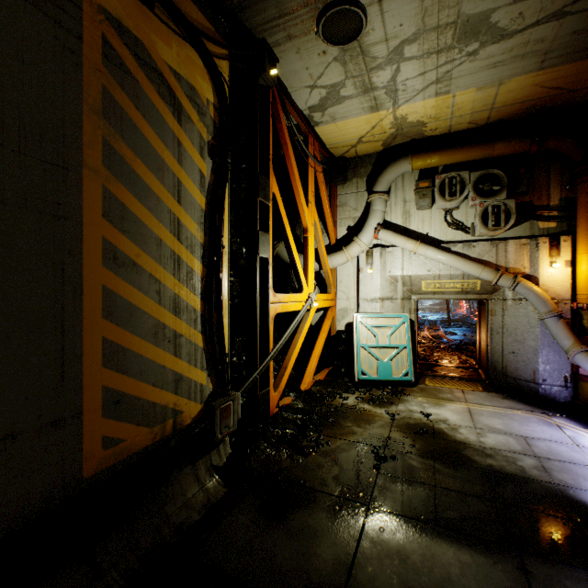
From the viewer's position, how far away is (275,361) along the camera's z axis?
313 inches

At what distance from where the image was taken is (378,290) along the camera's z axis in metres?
9.01

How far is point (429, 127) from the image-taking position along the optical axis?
7992 mm

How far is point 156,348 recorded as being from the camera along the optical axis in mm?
3365

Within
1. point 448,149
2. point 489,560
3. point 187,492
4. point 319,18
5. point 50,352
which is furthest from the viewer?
point 448,149

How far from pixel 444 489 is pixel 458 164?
8.26 m

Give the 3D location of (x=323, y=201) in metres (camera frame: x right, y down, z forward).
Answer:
(0.92, -2.85, 9.08)

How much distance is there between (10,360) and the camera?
86.3 inches

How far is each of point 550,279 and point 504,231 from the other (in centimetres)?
167

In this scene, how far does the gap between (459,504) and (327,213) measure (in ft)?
25.3

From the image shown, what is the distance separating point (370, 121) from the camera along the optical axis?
25.4 feet

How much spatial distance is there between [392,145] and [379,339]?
5893 mm

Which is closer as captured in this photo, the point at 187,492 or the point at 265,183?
the point at 187,492

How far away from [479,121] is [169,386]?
9.49 m

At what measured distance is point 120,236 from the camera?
2975 mm

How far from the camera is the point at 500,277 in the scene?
749 cm

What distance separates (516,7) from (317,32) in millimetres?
3151

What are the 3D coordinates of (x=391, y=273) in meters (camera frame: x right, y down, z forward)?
(2.98, -0.63, 8.97)

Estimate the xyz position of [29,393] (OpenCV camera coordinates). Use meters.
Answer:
(-2.07, 0.78, 2.30)

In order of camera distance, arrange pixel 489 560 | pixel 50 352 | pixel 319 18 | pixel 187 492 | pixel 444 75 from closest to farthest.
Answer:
1. pixel 50 352
2. pixel 489 560
3. pixel 187 492
4. pixel 319 18
5. pixel 444 75

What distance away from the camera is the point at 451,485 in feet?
13.2

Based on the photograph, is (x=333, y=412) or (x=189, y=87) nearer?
(x=189, y=87)

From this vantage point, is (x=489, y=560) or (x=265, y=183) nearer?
(x=489, y=560)
